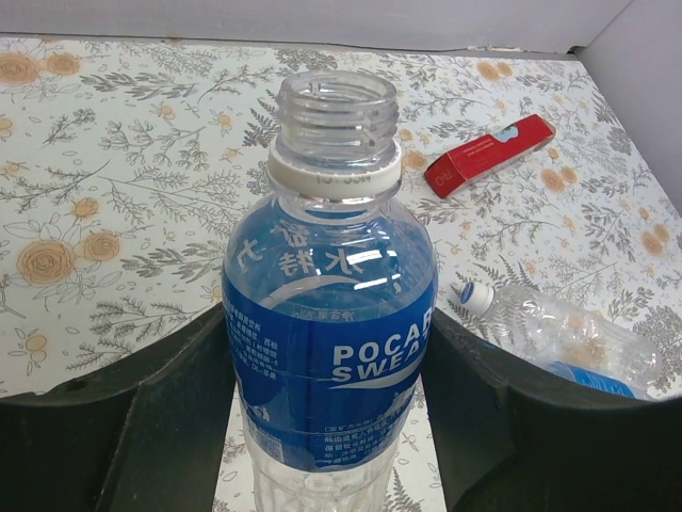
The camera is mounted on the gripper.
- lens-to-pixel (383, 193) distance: 9.6 centimeters
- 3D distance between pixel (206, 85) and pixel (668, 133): 75.0 centimeters
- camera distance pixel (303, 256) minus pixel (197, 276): -27.0 centimeters
